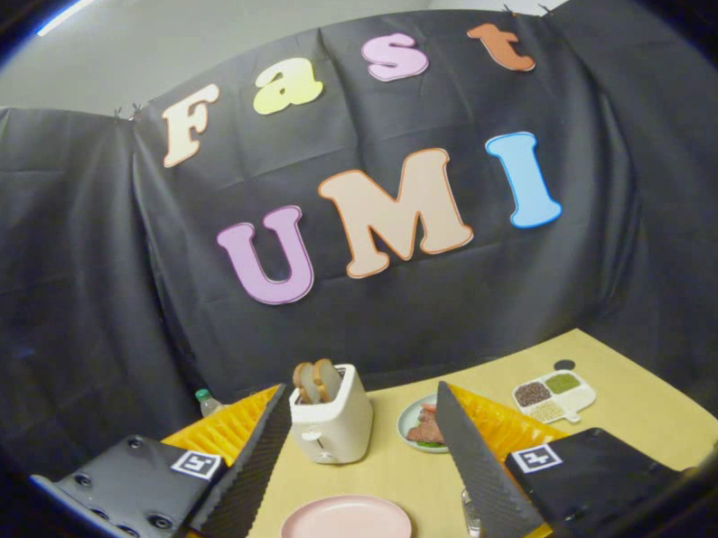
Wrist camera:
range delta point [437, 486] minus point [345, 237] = -42.9 cm.
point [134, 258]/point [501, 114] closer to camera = Point [501, 114].
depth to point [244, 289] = 85.7 cm.
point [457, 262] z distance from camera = 76.5 cm.
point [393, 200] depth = 75.5 cm.
